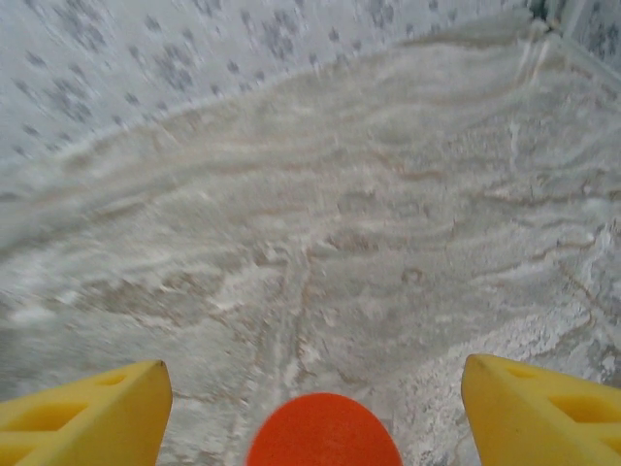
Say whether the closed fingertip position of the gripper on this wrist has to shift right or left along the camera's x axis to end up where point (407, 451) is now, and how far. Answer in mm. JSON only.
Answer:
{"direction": "right", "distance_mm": 51}

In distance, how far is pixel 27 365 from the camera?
27.4cm

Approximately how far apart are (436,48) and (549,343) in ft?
1.034

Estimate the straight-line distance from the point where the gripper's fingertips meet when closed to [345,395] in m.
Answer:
0.150

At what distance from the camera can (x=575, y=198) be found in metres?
0.275

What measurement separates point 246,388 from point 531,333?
180 millimetres

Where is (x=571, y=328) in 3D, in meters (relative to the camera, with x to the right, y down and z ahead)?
(0.158, 0.058, 0.228)

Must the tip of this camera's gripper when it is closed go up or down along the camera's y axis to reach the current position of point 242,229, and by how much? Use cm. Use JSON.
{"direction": "up", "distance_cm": 3.9}

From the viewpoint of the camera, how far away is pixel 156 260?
306 mm

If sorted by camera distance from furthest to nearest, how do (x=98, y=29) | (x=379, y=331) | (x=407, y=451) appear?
(x=98, y=29) > (x=379, y=331) > (x=407, y=451)

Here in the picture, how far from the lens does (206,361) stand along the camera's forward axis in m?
0.254

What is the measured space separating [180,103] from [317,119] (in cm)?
16.6

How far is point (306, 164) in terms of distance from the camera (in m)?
0.337

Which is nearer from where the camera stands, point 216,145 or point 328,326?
point 328,326

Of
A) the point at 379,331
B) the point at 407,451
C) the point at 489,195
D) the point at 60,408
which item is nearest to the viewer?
the point at 60,408

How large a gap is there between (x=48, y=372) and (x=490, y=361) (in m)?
0.302

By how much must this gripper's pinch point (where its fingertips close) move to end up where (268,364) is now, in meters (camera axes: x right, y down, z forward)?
(-0.029, 0.050, 0.153)

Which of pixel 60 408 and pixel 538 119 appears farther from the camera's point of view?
pixel 538 119

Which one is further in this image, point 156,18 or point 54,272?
point 156,18

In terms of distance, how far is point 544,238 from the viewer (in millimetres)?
262

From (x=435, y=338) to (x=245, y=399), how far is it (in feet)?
0.410

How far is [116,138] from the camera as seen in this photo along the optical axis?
40.4cm

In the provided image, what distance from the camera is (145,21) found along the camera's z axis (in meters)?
0.355

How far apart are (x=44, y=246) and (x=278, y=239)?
0.217 m

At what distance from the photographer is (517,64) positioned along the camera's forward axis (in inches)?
14.33

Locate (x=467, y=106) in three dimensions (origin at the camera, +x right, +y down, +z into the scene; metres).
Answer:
(0.142, -0.116, 0.344)

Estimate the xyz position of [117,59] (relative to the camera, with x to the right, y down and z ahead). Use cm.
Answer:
(-19.4, -17.4, 37.5)
